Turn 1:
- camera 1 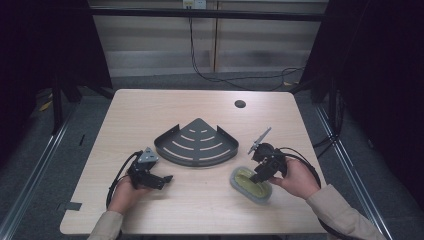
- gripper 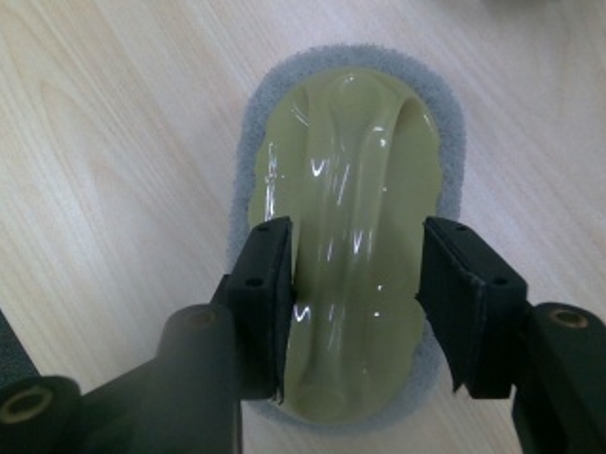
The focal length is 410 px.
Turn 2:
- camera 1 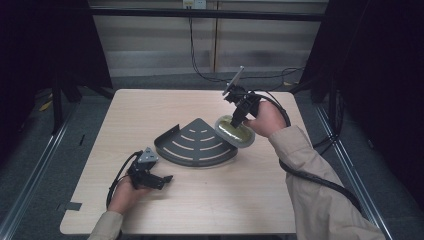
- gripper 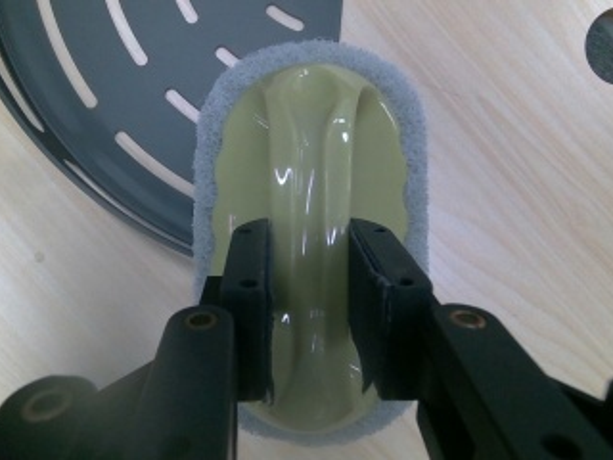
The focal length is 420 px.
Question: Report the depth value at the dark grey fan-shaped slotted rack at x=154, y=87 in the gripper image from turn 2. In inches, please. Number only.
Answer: 9.8

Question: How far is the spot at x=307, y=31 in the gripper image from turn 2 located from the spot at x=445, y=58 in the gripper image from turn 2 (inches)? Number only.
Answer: 3.5

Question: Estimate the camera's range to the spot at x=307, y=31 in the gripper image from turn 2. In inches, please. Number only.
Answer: 10.1

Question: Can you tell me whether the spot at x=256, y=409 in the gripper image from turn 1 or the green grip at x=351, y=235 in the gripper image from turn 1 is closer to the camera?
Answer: green grip at x=351, y=235 in the gripper image from turn 1

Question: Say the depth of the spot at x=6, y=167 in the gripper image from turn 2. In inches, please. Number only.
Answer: 9.4

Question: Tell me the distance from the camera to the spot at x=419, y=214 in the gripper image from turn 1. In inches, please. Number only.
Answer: 4.3

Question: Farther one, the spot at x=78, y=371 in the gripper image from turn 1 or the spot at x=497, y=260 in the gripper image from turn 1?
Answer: spot at x=78, y=371 in the gripper image from turn 1

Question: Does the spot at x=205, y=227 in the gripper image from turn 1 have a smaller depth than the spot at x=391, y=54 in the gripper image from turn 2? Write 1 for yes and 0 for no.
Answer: 1

